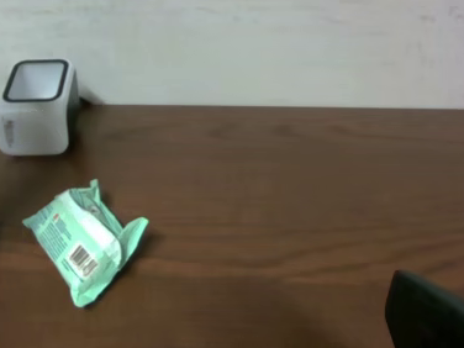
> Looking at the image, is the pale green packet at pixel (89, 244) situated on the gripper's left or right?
left
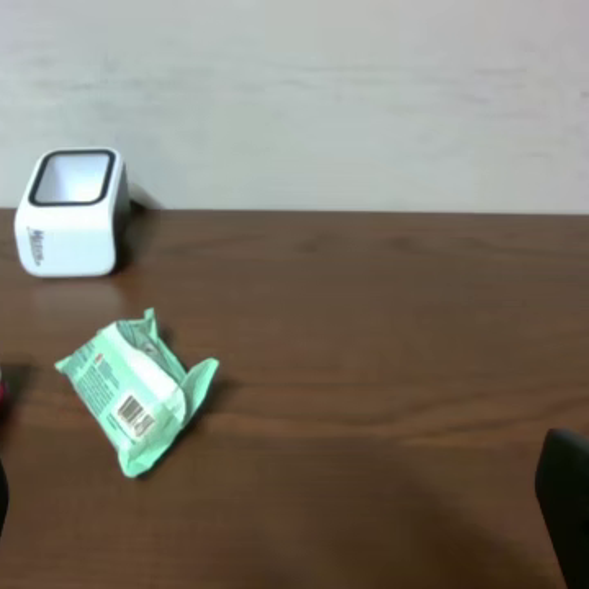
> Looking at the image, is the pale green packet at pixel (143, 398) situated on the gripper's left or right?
left
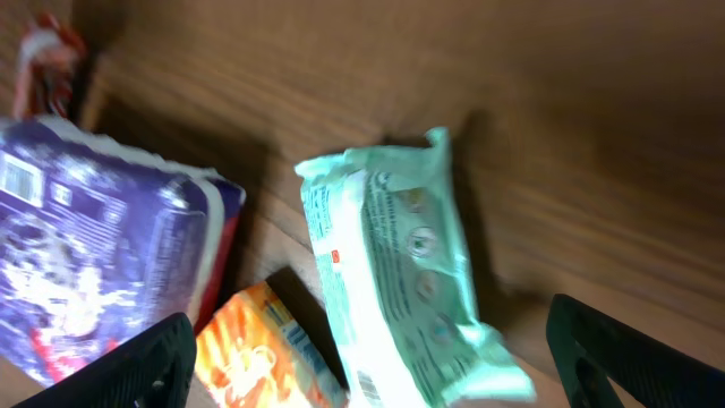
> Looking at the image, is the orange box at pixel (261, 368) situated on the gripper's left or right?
left
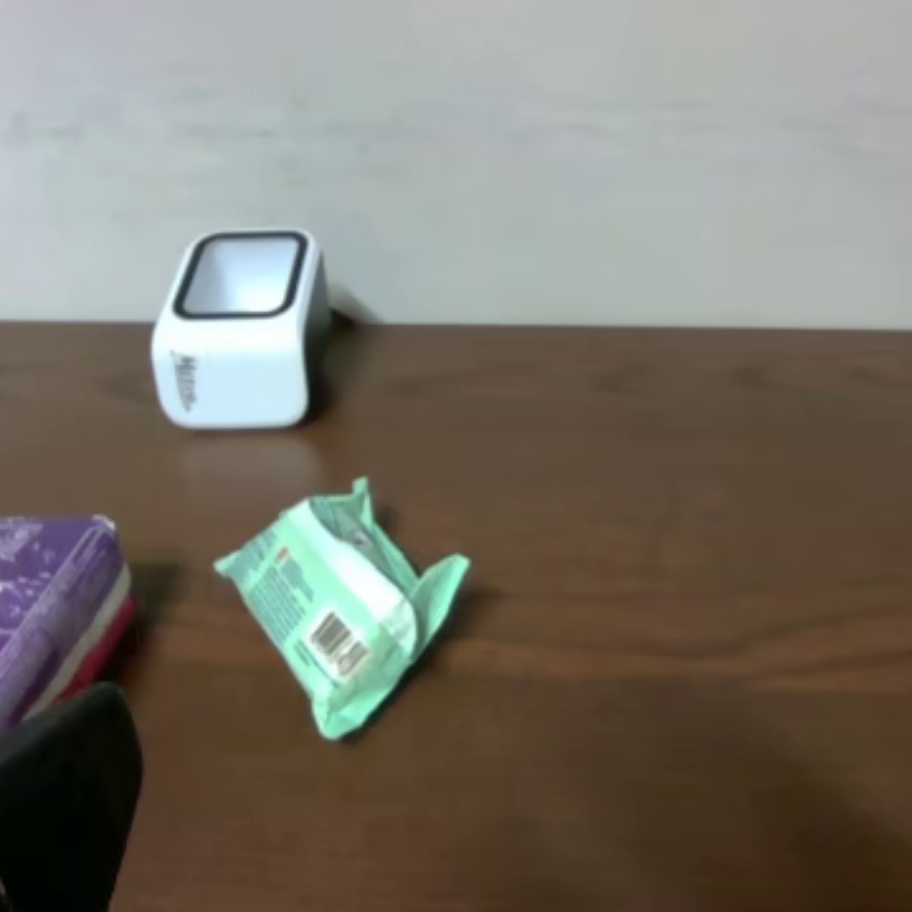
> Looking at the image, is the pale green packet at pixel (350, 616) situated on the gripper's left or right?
left
